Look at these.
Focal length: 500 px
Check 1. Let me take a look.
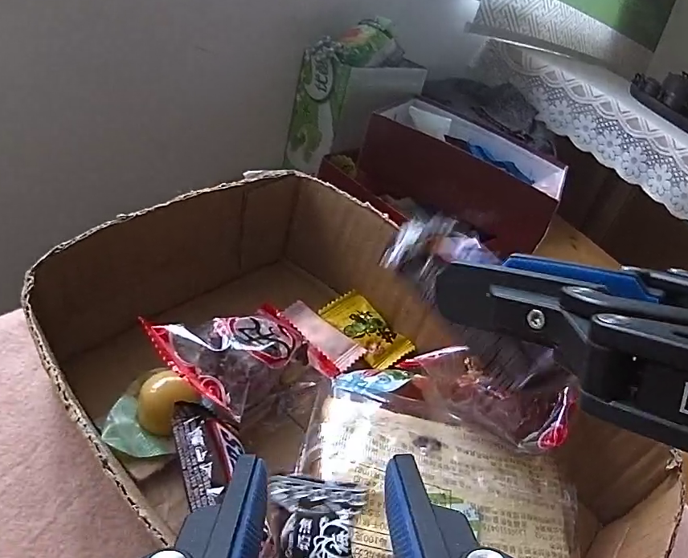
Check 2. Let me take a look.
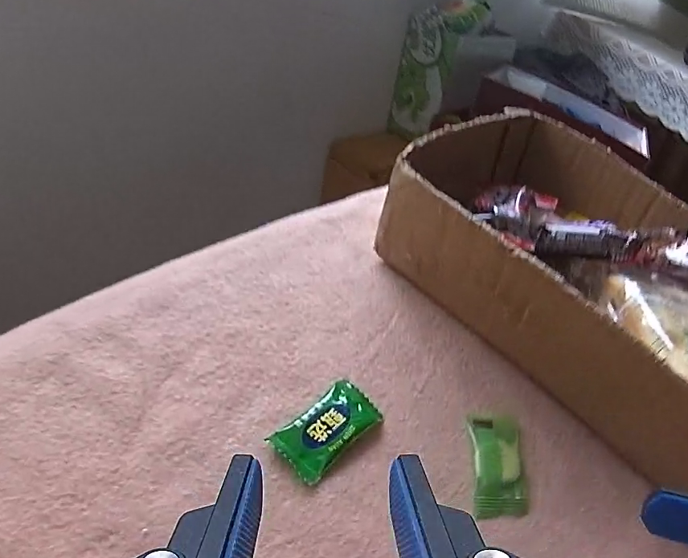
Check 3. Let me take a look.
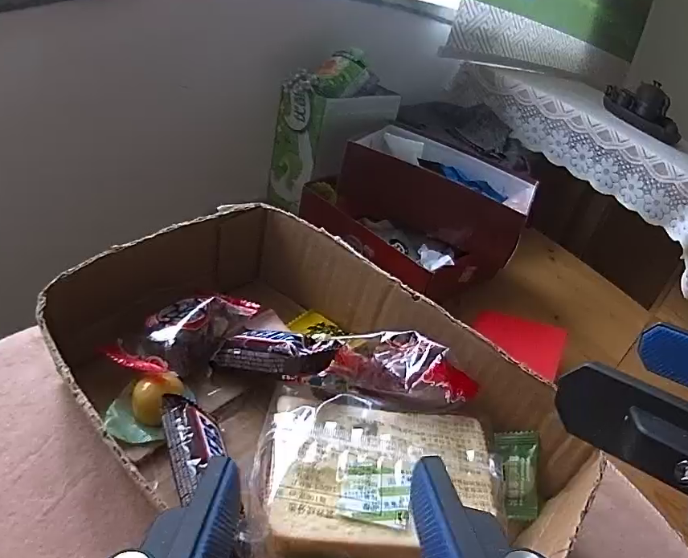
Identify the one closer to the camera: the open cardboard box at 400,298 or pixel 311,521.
Pixel 311,521
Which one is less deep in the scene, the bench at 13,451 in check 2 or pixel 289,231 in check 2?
The bench at 13,451 in check 2
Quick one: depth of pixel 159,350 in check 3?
Approximately 23.8 cm
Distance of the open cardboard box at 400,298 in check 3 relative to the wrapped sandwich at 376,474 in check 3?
Approximately 10.7 cm
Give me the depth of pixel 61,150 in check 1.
Approximately 59.2 cm
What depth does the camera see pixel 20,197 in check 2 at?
Approximately 54.5 cm
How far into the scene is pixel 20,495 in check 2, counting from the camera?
Approximately 14.7 cm
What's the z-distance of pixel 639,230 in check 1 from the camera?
Approximately 120.6 cm
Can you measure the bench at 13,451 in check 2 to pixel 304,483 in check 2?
Approximately 12.2 cm
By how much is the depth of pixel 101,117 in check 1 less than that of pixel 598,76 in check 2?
37.1 cm
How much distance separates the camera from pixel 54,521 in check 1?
Approximately 15.8 cm
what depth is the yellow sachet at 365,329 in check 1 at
Approximately 25.9 cm
